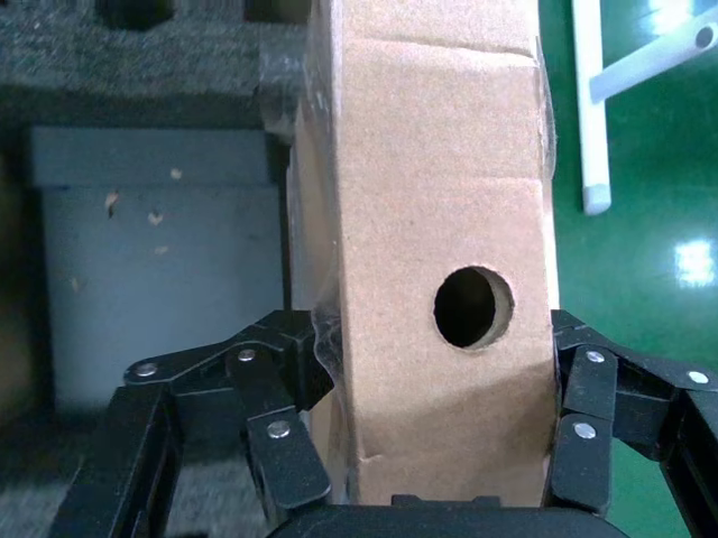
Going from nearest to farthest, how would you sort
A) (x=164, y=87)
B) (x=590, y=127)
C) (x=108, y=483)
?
(x=108, y=483) → (x=164, y=87) → (x=590, y=127)

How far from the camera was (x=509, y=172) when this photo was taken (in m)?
0.11

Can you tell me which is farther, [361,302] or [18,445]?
[18,445]

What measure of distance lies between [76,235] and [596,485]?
1.278ft

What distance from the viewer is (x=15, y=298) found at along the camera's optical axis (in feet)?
1.18

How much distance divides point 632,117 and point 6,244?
1.18m

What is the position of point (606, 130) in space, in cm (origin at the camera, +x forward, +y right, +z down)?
(105.4, 55.2, -31.0)

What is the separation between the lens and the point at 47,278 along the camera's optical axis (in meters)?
0.37

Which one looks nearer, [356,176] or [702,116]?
[356,176]

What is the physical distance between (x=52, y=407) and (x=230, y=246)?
0.18 meters

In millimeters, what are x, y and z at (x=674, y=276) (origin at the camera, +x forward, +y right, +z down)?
(1134, 770, 18)

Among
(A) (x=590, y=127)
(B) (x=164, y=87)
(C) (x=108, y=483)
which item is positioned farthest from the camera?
(A) (x=590, y=127)

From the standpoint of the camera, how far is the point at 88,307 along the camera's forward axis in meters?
0.38

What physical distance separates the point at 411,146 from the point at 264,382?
6.0 cm

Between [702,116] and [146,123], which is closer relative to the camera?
[146,123]

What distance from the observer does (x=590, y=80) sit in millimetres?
1022

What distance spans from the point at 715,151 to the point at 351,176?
1365mm

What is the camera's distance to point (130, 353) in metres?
0.39

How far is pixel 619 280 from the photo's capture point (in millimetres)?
1106

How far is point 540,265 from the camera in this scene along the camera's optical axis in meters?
0.11

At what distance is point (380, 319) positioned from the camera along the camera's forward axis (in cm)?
10.7

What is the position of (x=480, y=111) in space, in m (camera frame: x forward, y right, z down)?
(0.111, 0.028, -0.036)

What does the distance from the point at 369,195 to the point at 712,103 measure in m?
1.37
